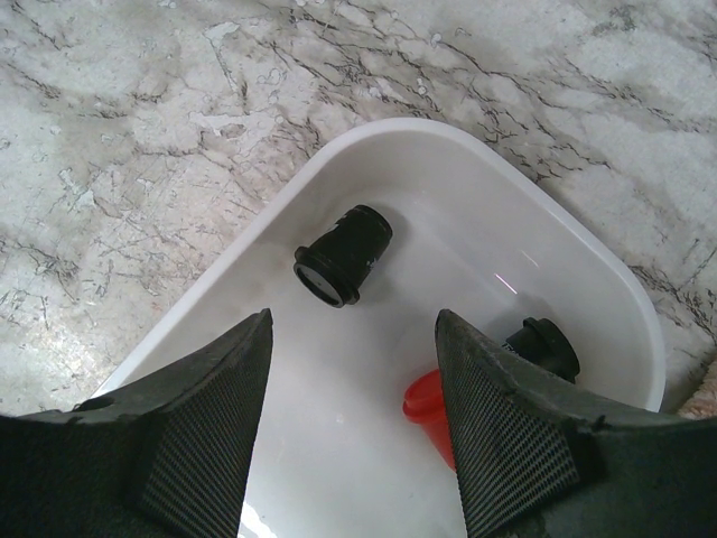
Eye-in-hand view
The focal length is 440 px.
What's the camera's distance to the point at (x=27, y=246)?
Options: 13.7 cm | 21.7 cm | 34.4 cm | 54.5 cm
21.7 cm
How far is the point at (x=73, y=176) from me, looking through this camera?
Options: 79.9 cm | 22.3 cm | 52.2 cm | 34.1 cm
22.3 cm
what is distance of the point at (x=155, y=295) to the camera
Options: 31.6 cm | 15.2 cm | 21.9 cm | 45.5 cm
21.9 cm
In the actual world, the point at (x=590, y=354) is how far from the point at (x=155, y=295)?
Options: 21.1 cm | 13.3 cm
21.1 cm
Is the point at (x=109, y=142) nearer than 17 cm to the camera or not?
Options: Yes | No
No
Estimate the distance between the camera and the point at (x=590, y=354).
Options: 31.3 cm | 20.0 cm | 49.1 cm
20.0 cm
